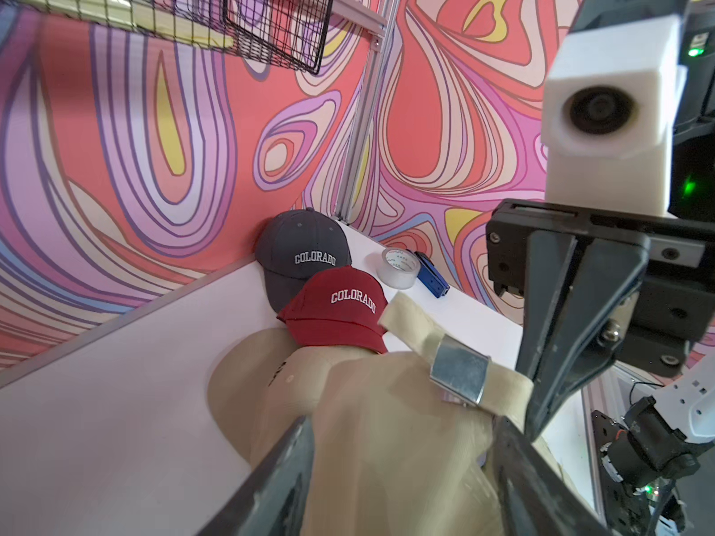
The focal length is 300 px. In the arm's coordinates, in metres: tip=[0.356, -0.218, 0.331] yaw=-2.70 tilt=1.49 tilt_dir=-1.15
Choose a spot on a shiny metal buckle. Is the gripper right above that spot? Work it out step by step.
Shiny metal buckle: at (459, 376)
Spot straight below the gripper: below the picture
Offset right in the picture: about 0.019 m
Offset up in the picture: about 0.017 m
Picture right, in the arm's axes = (cos(yaw), sin(yaw)) = (cos(-2.70), sin(-2.70)) = (-0.904, -0.427)
Picture up, in the arm's axes = (-sin(yaw), cos(yaw)) = (0.427, -0.904)
Move = offset right * picture right + offset up * picture up = 0.019 * (-0.904, -0.427) + 0.017 * (0.427, -0.904) = (-0.010, -0.023) m
New position = tip + move = (0.356, -0.218) + (-0.010, -0.023) = (0.346, -0.241) m
Distance to move = sqrt((-0.010)^2 + (-0.023)^2) = 0.025 m
Lined up (within 0.02 m)? 0.025 >= 0.02, so no
